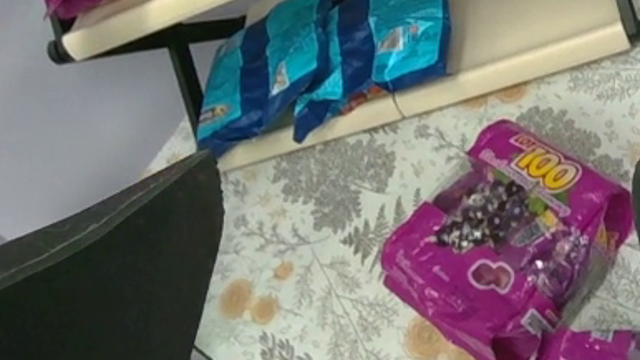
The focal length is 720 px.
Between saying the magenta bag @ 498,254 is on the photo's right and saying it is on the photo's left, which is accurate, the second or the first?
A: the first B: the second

A: the first

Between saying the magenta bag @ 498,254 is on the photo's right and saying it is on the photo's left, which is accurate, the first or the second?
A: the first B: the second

A: the first

